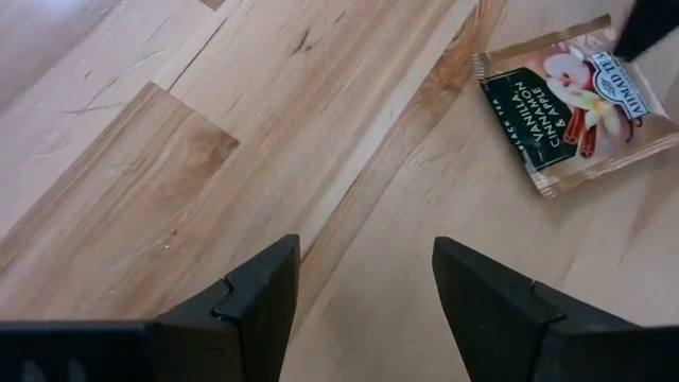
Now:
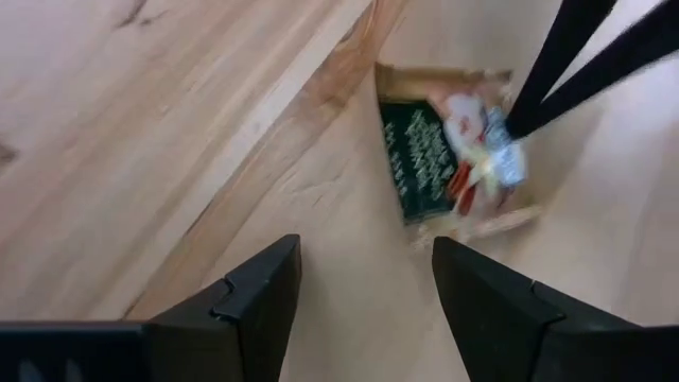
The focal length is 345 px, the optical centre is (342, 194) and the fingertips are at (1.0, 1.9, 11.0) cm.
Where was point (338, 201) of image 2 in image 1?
[463, 166]
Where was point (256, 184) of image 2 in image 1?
[393, 157]
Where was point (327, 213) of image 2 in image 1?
[454, 177]
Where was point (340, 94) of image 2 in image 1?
[455, 82]
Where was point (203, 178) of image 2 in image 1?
[354, 154]
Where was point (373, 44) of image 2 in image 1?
[481, 37]
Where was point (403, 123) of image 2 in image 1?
[508, 93]
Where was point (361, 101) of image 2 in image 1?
[473, 84]
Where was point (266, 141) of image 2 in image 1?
[399, 124]
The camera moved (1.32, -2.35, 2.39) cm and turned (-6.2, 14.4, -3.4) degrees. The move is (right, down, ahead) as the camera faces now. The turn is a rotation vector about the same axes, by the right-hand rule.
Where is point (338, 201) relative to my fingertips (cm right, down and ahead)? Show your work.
Same point in image 1: (463, 166)
Lens distortion: small
Corrected for the turn = (463, 166) rotated by (6.2, -14.4, 3.4) degrees = (375, 135)
Shift in y = 135 - 201 = -66 px
Pixels from centre = 135 - 194 = -59 px
Depth = (focal length * move down - pixels from centre * move ahead) / shift = (345 * (-2.35) - (-59) * 2.39) / (-66) = (-810.75 - (-141.01)) / (-66) = -669.74 / (-66) = 10.1 cm
Right of the camera = (x - centre x) * depth / focal length = (338 - 342) * 10.1 / 345 = -0.1 cm
Down from the camera = (y - centre y) * depth / focal length = (201 - 194) * 10.1 / 345 = 0.2 cm
Offset = (right, down, depth) - fingertips = (-0.1, 0.2, 10.1) - (1.0, 1.9, 11.0) = (-1.1, -1.7, -0.9) cm
If I closed now, would that point be between the fingertips? no
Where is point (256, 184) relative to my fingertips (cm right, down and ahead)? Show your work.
Same point in image 1: (393, 157)
Lens distortion: small
Corrected for the turn = (393, 157) rotated by (6.2, -14.4, 3.4) degrees = (309, 119)
Shift in y = 119 - 184 = -65 px
Pixels from centre = 119 - 194 = -75 px
Depth = (focal length * move down - pixels from centre * move ahead) / shift = (345 * (-2.35) - (-75) * 2.39) / (-65) = (-810.75 - (-179.25)) / (-65) = -631.5 / (-65) = 9.7 cm
Right of the camera = (x - centre x) * depth / focal length = (256 - 342) * 9.7 / 345 = -2.4 cm
Down from the camera = (y - centre y) * depth / focal length = (184 - 194) * 9.7 / 345 = -0.3 cm
Offset = (right, down, depth) - fingertips = (-2.4, -0.3, 9.7) - (1.0, 1.9, 11.0) = (-3.4, -2.2, -1.3) cm
If I closed now, would that point be between the fingertips? no
